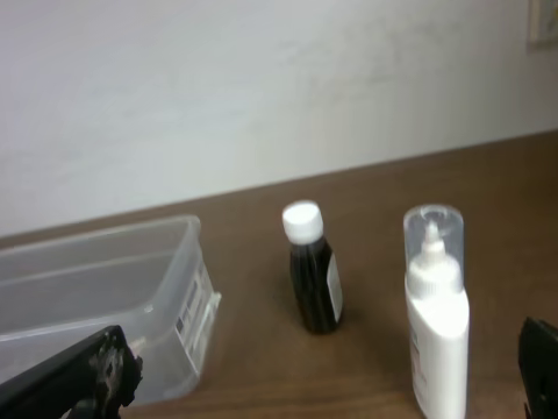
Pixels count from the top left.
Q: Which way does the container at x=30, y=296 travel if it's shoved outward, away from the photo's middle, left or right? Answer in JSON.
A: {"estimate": "left"}
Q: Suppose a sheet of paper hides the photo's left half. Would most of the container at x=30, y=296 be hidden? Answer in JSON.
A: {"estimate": "yes"}
